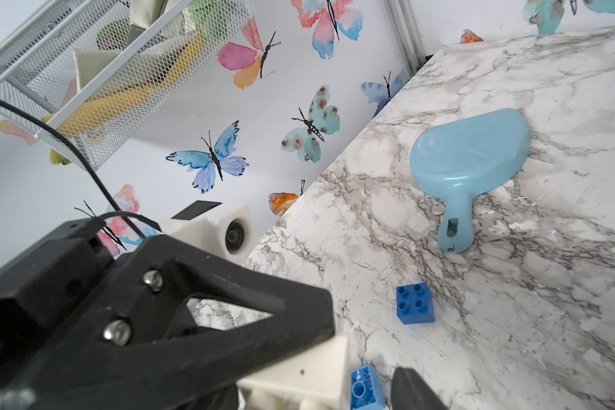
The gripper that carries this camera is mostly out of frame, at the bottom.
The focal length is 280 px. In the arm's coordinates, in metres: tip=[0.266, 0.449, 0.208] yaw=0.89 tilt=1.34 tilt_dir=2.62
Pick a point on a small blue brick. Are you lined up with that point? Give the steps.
Small blue brick: at (413, 296)
Spot straight below the gripper: (309, 388)
Error right in the picture ≈ 0.015 m
Error up in the picture ≈ 0.131 m
Picture right, in the arm's axes = (cos(yaw), sin(yaw)) = (cos(0.89), sin(0.89)) = (0.629, 0.777)
Picture up, in the arm's axes = (-sin(yaw), cos(yaw)) = (-0.777, 0.629)
Move = error right · picture right + error up · picture up = 0.015 · (0.629, 0.777) + 0.131 · (-0.777, 0.629) = (-0.092, 0.094) m
New position = tip + move = (0.266, 0.449) + (-0.092, 0.094) = (0.174, 0.543) m
Distance to move = √((-0.092)² + 0.094²) = 0.132 m
Lined up (within 0.02 m)? 0.132 ≥ 0.02, so no
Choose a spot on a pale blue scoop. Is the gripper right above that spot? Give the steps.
Pale blue scoop: at (467, 155)
Spot straight below the gripper: (309, 388)
Error right in the picture ≈ 0.122 m
Error up in the picture ≈ 0.272 m
Picture right, in the arm's axes = (cos(yaw), sin(yaw)) = (cos(0.89), sin(0.89)) = (0.629, 0.777)
Picture up, in the arm's axes = (-sin(yaw), cos(yaw)) = (-0.777, 0.629)
Move = error right · picture right + error up · picture up = 0.122 · (0.629, 0.777) + 0.272 · (-0.777, 0.629) = (-0.135, 0.266) m
New position = tip + move = (0.266, 0.449) + (-0.135, 0.266) = (0.131, 0.715) m
Distance to move = √((-0.135)² + 0.266²) = 0.298 m
Lined up (within 0.02 m)? 0.298 ≥ 0.02, so no
